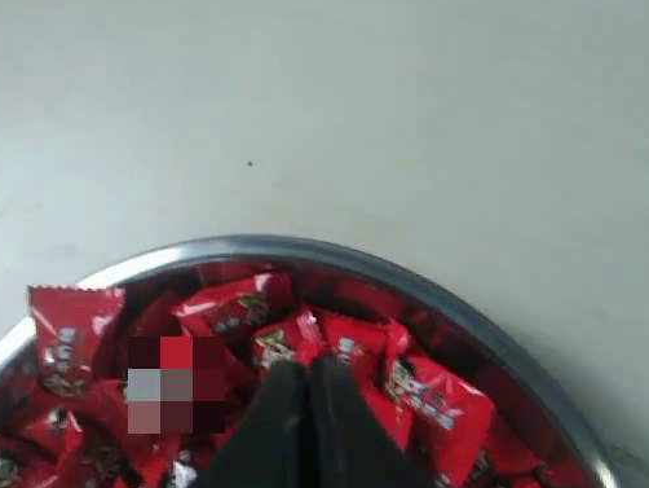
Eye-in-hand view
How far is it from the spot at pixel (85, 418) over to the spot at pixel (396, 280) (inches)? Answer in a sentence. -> Measured in 3D, the distance from the spot at pixel (85, 418) to the spot at pixel (396, 280) is 4.4 in.
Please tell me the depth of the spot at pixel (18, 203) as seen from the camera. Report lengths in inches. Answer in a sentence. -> From the viewpoint of this photo, the spot at pixel (18, 203) is 10.5 in away.
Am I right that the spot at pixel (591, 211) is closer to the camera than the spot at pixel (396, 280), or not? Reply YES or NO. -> NO
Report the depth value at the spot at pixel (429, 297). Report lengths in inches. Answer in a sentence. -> The spot at pixel (429, 297) has a depth from the camera of 7.6 in.
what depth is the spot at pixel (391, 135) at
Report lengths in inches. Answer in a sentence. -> From the lens, the spot at pixel (391, 135) is about 9.8 in away.
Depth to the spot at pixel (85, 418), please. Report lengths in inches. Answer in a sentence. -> The spot at pixel (85, 418) is at a depth of 8.3 in.
